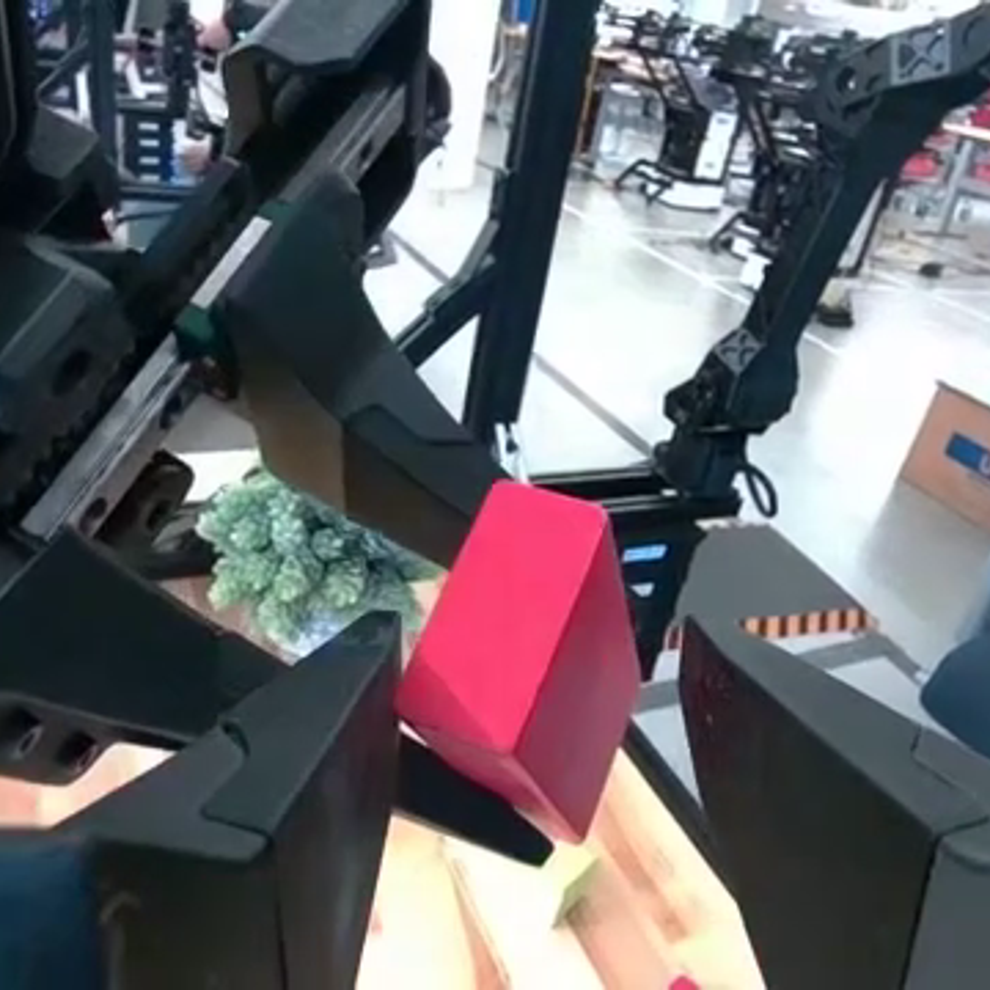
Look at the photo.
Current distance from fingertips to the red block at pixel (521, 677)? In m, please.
Estimated at 0.013 m.

